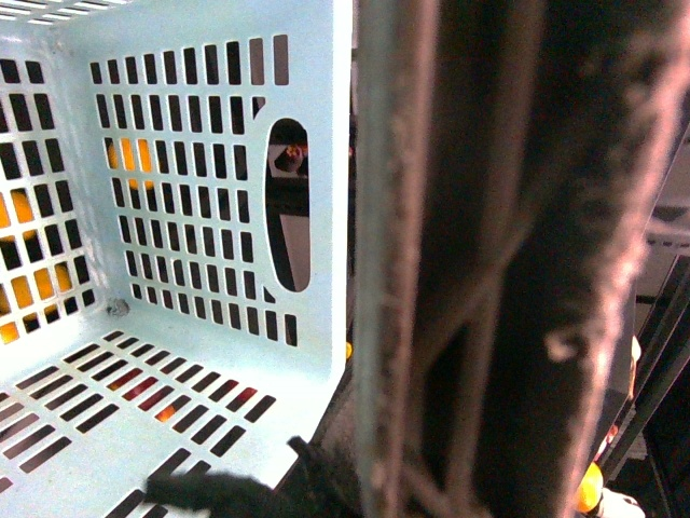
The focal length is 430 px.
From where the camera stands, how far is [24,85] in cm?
26.2

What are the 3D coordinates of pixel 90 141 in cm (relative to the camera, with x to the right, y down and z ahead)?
(-17.6, -8.5, 29.4)

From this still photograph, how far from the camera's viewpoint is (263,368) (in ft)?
0.969

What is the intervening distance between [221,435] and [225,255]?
11.5 centimetres

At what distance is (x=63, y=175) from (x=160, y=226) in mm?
73

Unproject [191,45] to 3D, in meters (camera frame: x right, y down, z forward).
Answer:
(-0.087, -0.125, 0.243)

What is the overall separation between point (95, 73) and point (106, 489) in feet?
0.812

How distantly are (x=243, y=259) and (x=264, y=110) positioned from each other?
9.9 cm

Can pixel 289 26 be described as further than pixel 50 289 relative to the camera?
No

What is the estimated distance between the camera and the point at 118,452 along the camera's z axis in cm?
23.8

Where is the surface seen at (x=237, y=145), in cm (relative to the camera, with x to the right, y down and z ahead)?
(-6.3, -7.1, 25.5)

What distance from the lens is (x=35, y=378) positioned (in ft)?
0.944

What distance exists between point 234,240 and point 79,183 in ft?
0.405

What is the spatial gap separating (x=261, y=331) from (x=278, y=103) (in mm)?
155

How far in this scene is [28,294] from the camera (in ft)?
0.937

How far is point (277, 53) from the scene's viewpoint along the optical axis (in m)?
0.225

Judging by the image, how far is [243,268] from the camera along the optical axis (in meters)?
0.290

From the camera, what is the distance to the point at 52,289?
0.985 feet

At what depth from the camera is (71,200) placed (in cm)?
30.0

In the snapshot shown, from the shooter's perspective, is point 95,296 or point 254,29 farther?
point 95,296
